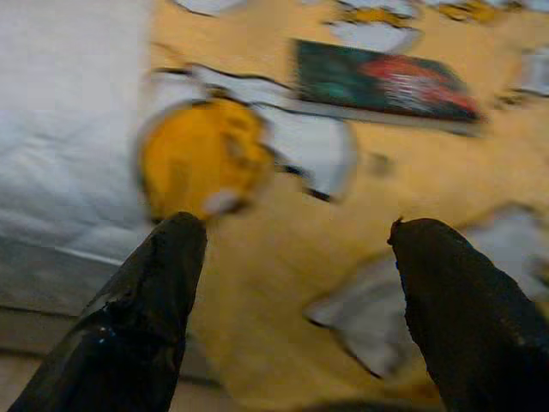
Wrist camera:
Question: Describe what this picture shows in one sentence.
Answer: Two black gripper fingers reach over a yellow cloth printed with cartoon figures, with a flat, dark green and red rectangular object lying on it.

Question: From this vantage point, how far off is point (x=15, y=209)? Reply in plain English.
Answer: As far as I can tell, point (x=15, y=209) is 354 mm from the camera.

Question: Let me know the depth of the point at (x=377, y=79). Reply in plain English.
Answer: The distance from the camera to the point at (x=377, y=79) is 380 mm.

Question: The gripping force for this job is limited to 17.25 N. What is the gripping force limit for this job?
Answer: 17.25 N

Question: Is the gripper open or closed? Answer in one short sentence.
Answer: The gripper is open.

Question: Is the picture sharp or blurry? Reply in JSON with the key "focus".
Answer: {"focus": "blurry"}

